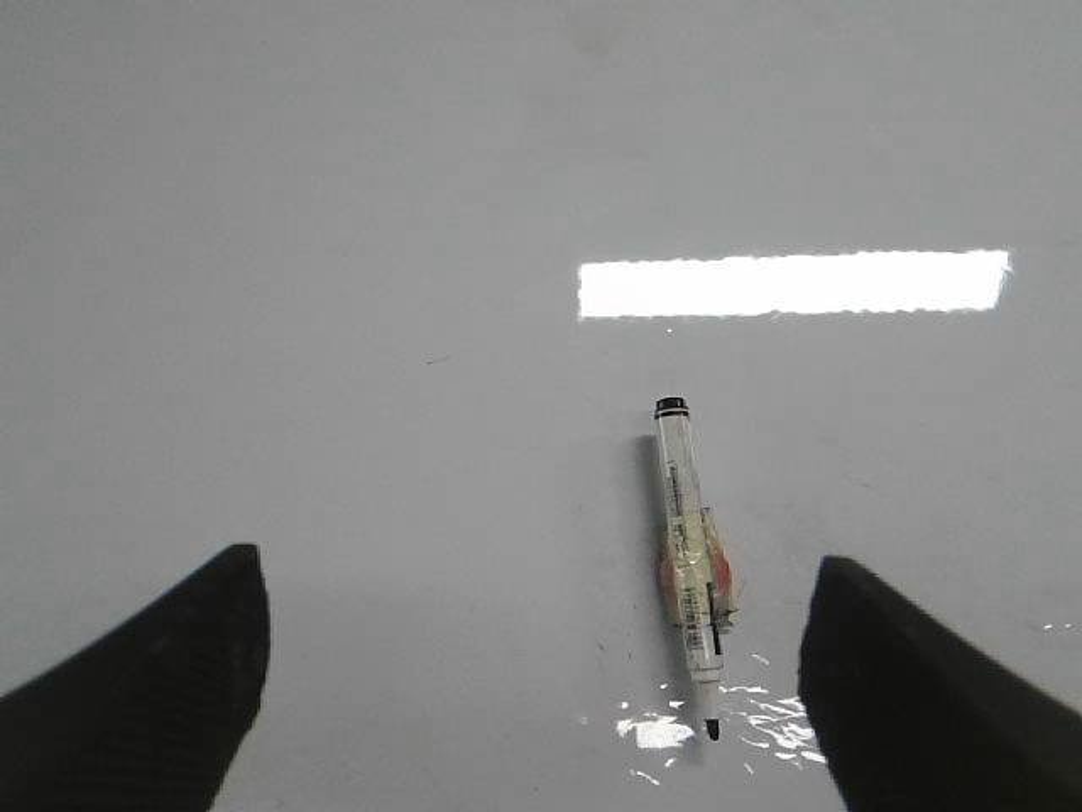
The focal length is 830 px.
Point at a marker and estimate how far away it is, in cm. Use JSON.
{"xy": [692, 560], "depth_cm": 34.5}
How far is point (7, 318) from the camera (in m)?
0.40
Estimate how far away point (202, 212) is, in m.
0.42
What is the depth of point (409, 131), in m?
0.44
